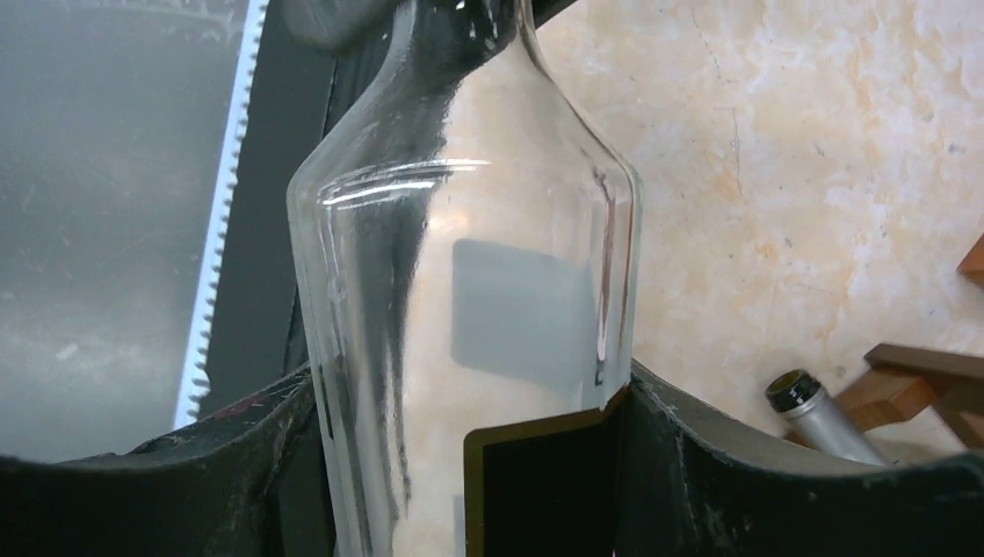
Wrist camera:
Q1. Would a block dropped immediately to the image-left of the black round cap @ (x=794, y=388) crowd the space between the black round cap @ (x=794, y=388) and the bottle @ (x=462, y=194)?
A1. yes

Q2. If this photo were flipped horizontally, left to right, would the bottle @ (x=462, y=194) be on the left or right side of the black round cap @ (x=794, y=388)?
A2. right

